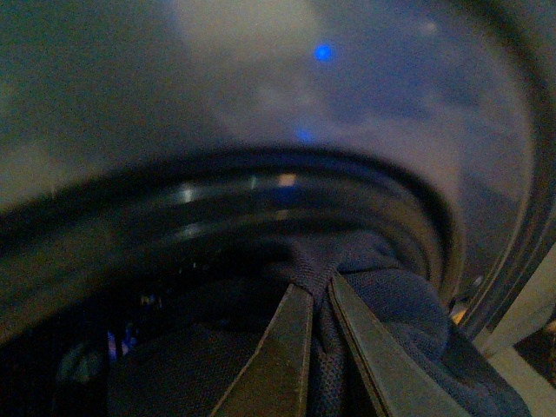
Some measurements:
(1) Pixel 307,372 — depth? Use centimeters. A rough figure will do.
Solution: 6 centimeters
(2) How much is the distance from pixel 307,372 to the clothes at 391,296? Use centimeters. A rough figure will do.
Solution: 6 centimeters
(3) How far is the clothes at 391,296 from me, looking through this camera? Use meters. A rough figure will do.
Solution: 0.12 meters
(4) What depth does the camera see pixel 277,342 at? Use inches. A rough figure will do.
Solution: 3 inches
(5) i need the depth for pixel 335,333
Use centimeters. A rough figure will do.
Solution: 8 centimeters
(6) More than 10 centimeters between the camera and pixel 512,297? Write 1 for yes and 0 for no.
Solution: 1
